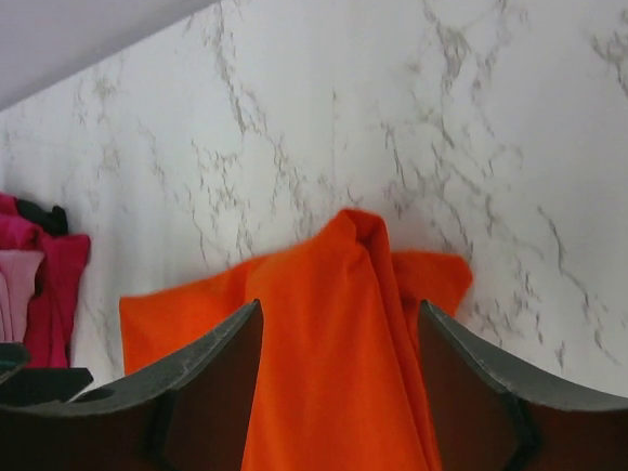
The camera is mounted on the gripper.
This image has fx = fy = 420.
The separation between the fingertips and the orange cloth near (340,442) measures 6.8 cm.
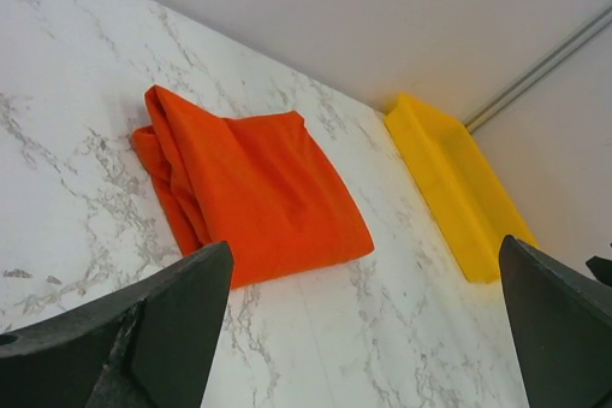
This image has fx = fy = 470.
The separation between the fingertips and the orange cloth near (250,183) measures 31.3 cm.
